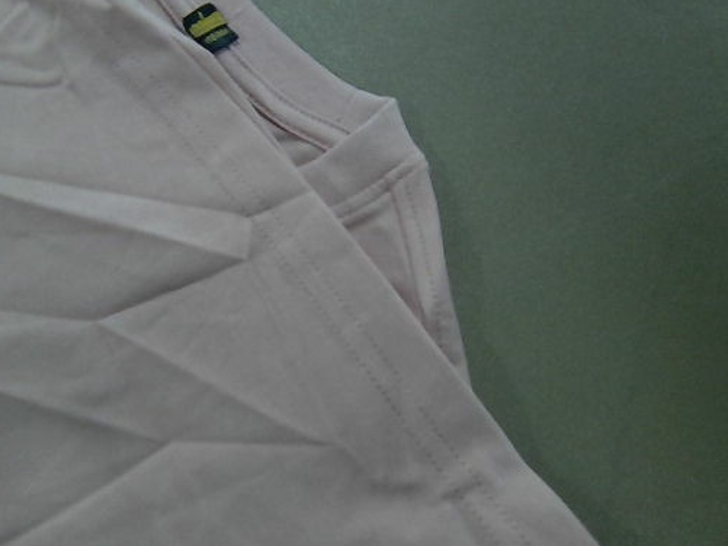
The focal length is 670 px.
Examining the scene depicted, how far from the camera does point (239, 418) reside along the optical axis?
0.590 ft

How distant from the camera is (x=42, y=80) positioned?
0.680 feet

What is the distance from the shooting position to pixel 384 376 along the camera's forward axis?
183mm

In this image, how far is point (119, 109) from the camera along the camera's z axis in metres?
0.205

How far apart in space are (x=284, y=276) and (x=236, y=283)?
14 millimetres

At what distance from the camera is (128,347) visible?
7.27 inches

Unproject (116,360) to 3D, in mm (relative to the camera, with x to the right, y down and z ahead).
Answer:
(-68, 24, 184)

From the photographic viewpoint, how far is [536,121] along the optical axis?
209 mm

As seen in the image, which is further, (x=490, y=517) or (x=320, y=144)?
(x=320, y=144)

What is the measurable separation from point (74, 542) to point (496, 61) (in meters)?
0.185

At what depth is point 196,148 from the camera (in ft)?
0.659

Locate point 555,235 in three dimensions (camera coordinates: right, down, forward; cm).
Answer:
(5.6, -1.1, 19.9)

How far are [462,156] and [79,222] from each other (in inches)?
4.57

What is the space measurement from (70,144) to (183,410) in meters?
0.089

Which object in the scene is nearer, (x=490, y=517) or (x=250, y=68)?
(x=490, y=517)

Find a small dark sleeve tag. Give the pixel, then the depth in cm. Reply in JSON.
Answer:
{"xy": [209, 31], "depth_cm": 21.4}

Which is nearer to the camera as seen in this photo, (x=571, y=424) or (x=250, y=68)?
(x=571, y=424)

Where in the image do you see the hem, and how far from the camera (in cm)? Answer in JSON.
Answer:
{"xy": [420, 384], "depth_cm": 18.3}

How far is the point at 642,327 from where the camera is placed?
191 millimetres
